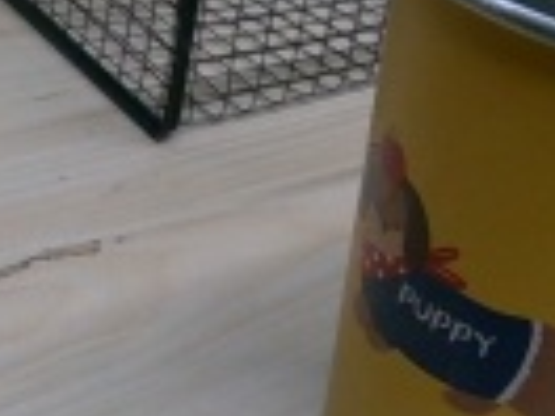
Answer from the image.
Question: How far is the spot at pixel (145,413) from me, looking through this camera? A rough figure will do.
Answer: 21 centimeters

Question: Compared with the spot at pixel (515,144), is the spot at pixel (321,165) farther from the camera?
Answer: yes

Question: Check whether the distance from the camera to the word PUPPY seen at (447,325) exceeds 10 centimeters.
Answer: yes

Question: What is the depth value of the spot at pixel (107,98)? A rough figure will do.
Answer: 32 centimeters

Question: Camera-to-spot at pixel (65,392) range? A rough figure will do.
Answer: 21 centimeters

